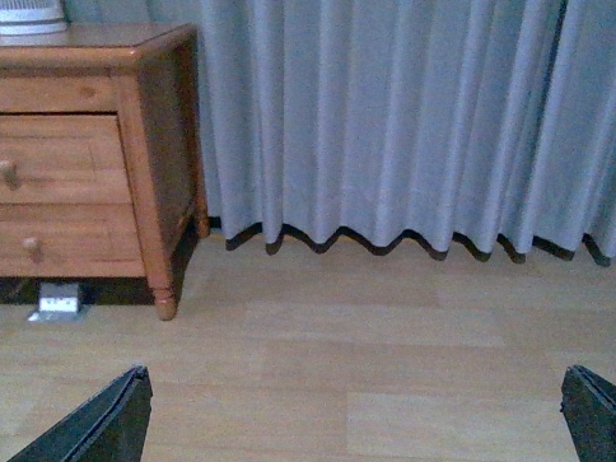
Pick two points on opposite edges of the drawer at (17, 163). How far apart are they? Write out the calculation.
True size ≈ 14.2 cm
Endpoints: (17, 116), (17, 202)
Size in pixels = 202 - 116 = 86 px
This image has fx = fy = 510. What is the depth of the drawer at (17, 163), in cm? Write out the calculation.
Depth = focal length × true size / size in pixels = 510 × 14.2 / 86 = 84.2 cm
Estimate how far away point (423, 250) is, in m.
1.26
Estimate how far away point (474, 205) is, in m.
1.13
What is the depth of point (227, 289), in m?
1.11
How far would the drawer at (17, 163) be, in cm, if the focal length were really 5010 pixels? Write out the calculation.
Depth = focal length × true size / size in pixels = 5010 × 14.2 / 86 = 827.2 cm
